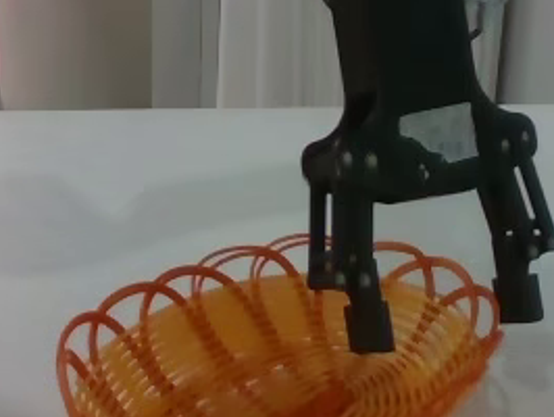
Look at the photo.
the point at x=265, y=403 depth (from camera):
0.470 metres
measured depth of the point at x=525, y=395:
0.492 metres
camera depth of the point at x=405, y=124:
0.423 metres
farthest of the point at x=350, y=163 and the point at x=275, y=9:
The point at x=275, y=9
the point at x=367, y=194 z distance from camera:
0.422 metres
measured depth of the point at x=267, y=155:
0.738 metres
